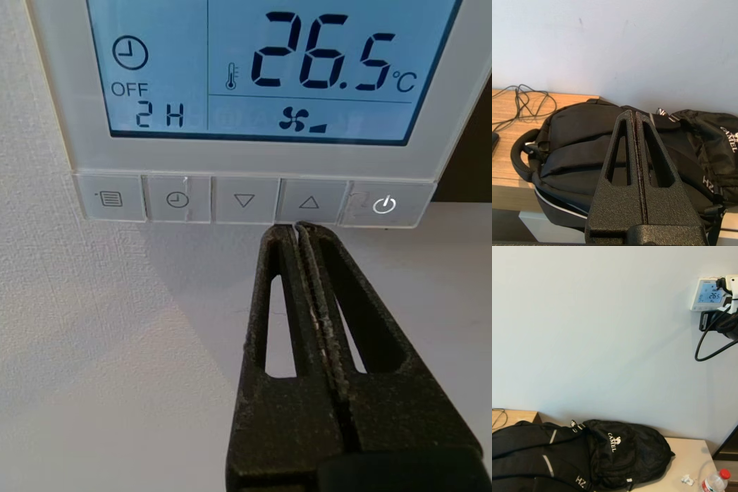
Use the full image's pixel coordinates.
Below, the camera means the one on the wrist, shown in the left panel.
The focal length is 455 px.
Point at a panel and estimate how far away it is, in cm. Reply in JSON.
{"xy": [266, 163], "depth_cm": 10.2}
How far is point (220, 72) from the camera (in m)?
0.087
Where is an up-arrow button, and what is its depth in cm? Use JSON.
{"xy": [308, 203], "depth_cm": 11.1}
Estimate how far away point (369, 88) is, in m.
0.090
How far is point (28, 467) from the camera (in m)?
0.270
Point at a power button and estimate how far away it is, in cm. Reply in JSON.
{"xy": [386, 205], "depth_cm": 11.2}
